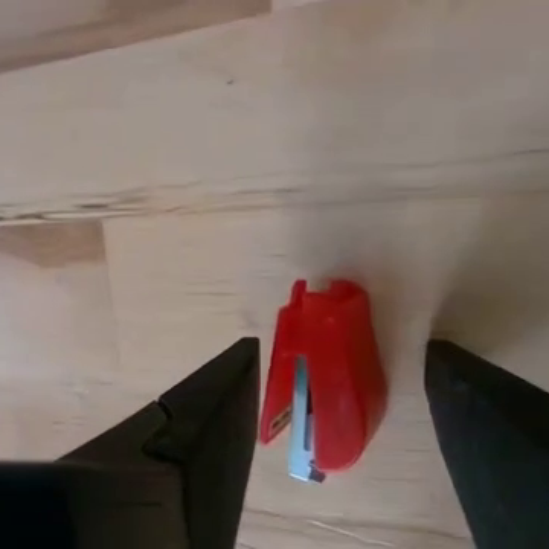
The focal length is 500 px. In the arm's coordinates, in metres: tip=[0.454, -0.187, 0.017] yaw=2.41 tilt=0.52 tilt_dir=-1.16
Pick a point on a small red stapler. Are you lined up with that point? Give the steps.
Small red stapler: pixel (325, 388)
Spot straight below the gripper: (358, 365)
Offset right in the image ≈ -0.002 m
Offset up in the image ≈ -0.002 m
Image right, in the arm's axes = (cos(yaw), sin(yaw)) = (cos(2.41), sin(2.41)) = (-0.744, 0.668)
Image up, in the arm's axes = (-sin(yaw), cos(yaw)) = (-0.668, -0.744)
Move = offset right × image right + offset up × image up = -0.002 × (-0.744, 0.668) + (-0.002) × (-0.668, -0.744) = (0.003, 0.000) m
Goal = tip + move = (0.454, -0.187) + (0.003, 0.000) = (0.457, -0.187) m
Distance to move = √(0.003² + 0.000²) = 0.003 m
Lined up (within 0.02 m)? 0.003 < 0.02, so yes
